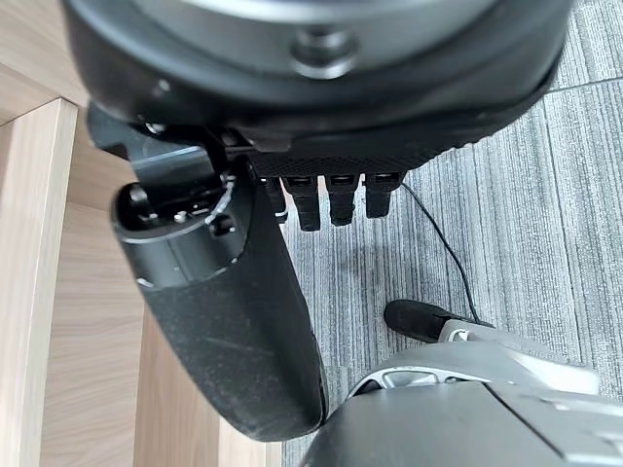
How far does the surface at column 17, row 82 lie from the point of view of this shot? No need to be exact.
Roughly 25 centimeters.
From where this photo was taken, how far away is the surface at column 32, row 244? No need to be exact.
Roughly 27 centimeters.
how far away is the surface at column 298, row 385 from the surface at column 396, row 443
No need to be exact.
Roughly 3 centimeters.
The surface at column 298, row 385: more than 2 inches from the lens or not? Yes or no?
Yes.
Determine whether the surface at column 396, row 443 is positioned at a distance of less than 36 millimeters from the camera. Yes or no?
No.
